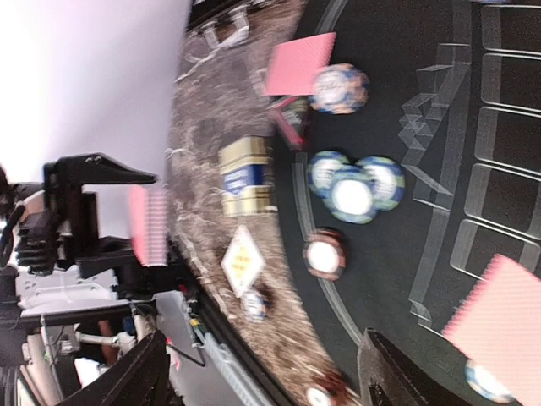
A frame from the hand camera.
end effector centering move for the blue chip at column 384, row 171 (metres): right 0.087, then up 0.023
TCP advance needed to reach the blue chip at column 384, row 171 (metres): 0.127
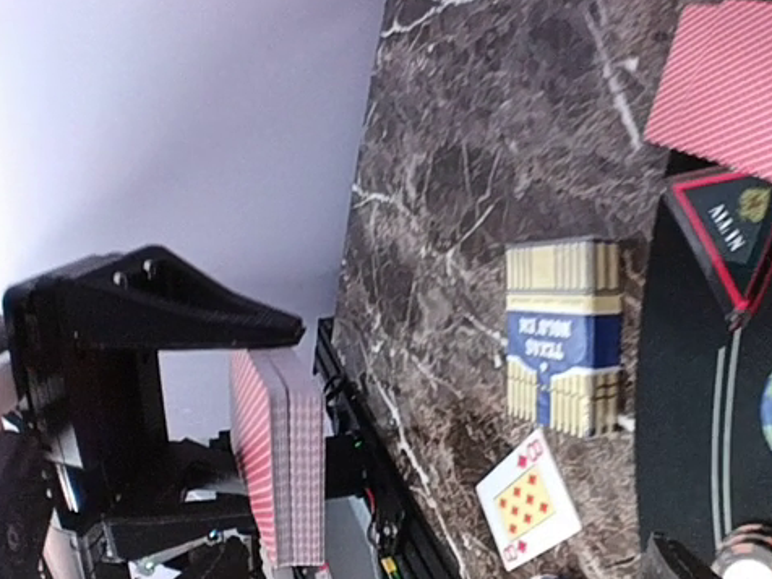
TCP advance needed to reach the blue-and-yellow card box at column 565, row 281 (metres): 0.167
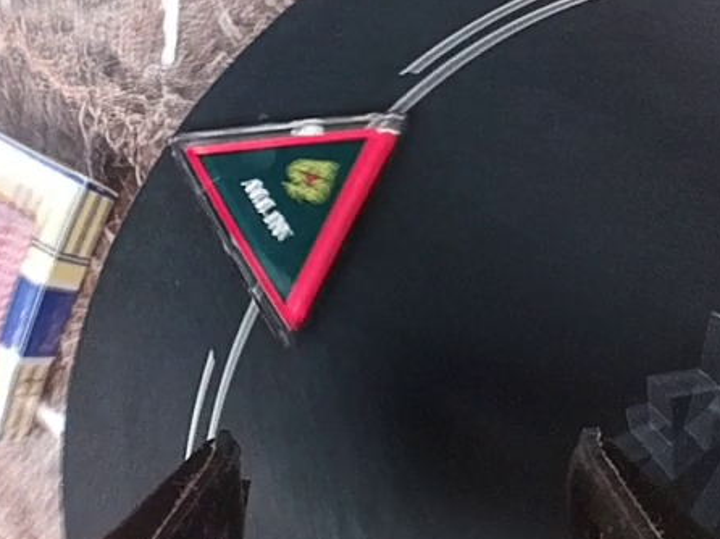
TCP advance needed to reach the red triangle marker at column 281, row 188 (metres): 0.075
